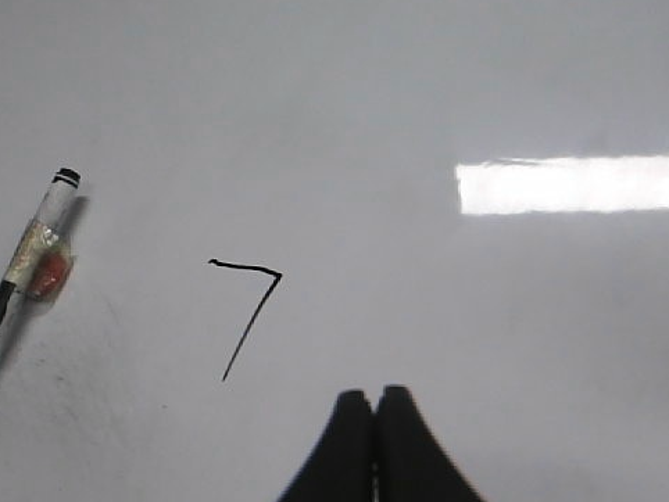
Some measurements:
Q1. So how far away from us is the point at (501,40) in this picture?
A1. 41.7 cm

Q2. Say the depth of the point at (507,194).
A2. 37.5 cm

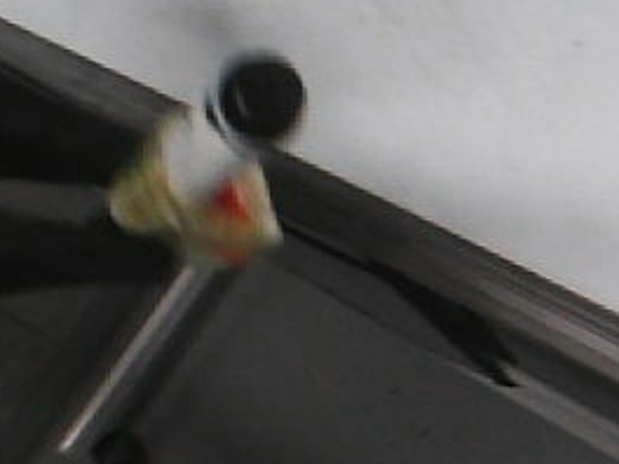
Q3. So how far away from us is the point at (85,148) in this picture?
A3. 23.7 cm

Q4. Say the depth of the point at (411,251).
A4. 34.1 cm

